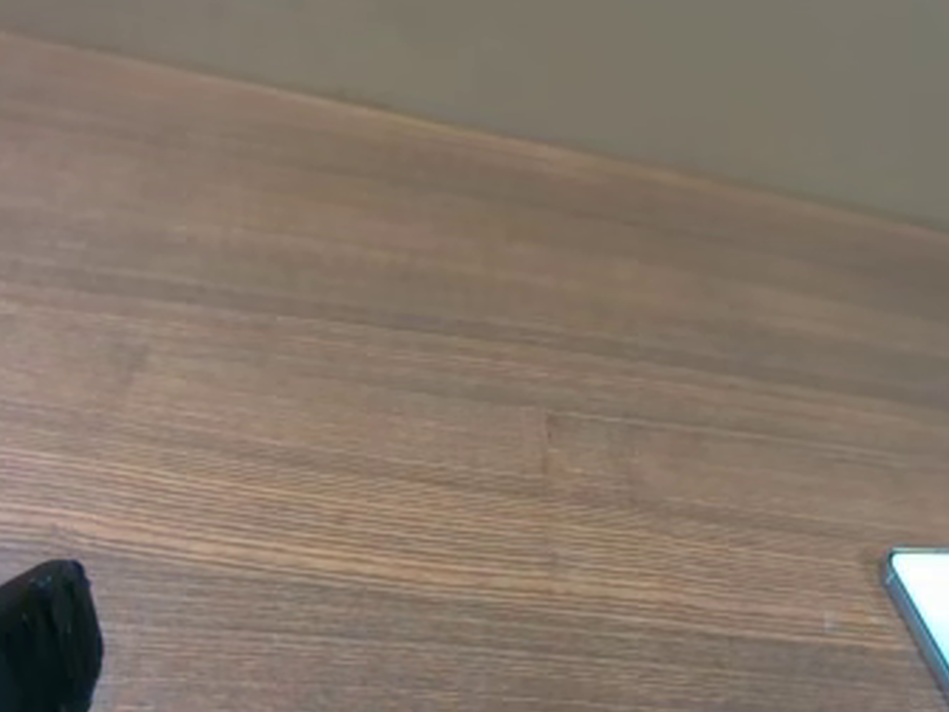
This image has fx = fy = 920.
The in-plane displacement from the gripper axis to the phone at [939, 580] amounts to 15.4 cm right and 19.2 cm down.
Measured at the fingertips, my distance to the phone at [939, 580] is 31.8 cm.
